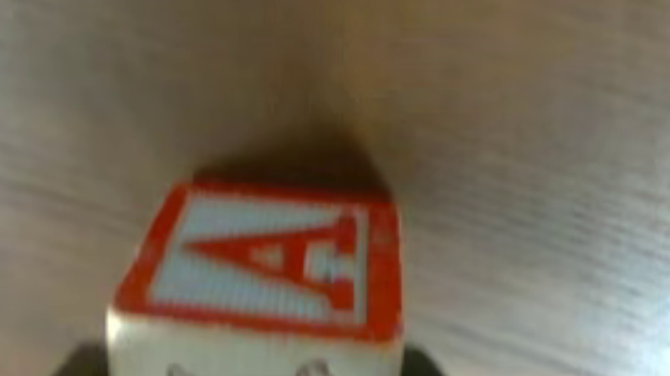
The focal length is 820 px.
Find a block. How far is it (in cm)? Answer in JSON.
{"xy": [257, 314], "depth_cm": 7.9}
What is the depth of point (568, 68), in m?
0.094
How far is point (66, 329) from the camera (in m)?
0.122
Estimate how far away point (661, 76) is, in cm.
9.3
